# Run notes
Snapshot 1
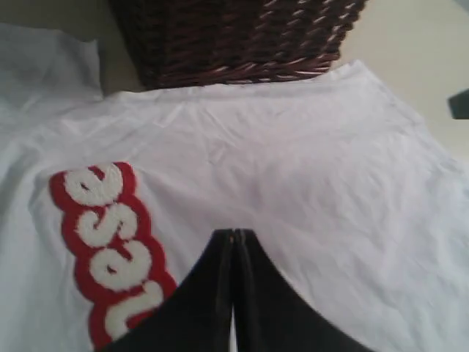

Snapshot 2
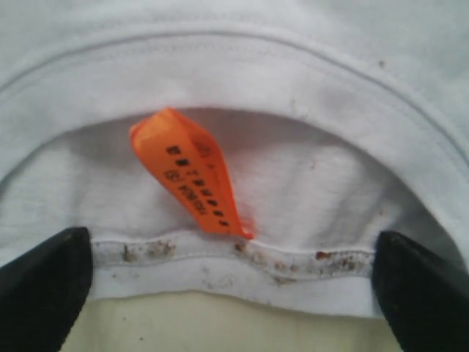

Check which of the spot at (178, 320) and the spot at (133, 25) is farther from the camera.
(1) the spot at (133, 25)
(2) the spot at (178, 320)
2

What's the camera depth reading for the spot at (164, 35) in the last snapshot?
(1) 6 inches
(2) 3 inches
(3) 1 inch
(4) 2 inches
2

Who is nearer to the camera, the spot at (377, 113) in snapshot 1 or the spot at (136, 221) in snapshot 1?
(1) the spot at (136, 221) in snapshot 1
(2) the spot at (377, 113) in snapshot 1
1

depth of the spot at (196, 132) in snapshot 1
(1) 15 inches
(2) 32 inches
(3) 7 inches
1

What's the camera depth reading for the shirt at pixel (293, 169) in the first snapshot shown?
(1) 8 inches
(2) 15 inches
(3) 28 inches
2

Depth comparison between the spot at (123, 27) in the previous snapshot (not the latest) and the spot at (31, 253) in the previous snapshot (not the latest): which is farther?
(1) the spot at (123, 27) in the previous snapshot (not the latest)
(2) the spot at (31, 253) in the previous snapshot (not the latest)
1

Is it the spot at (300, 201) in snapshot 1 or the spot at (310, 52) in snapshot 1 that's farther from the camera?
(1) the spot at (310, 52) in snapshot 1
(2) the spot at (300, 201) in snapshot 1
1

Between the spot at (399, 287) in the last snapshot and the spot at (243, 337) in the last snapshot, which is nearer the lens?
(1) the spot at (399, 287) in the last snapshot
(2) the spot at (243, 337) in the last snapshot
1

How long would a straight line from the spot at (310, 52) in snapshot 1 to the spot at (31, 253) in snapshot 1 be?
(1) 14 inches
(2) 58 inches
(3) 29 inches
1

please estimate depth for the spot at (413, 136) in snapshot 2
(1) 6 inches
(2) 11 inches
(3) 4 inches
3

